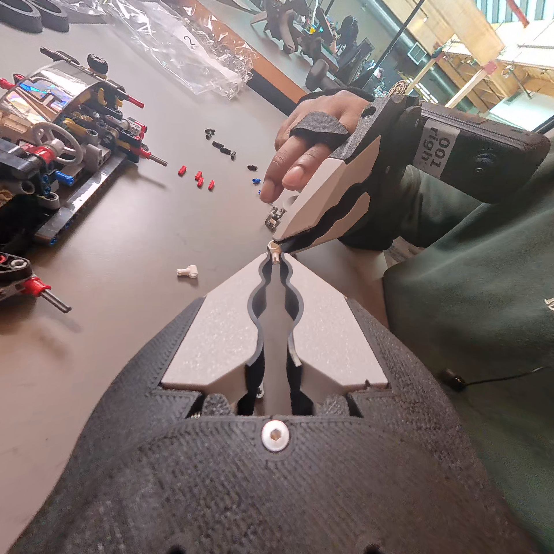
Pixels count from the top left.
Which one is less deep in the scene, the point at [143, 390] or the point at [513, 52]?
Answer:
the point at [143, 390]
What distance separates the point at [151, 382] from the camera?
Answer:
about 64 mm
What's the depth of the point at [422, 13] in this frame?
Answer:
about 4070 mm
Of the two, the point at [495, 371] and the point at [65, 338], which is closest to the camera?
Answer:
the point at [65, 338]
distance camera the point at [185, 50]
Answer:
about 410 mm
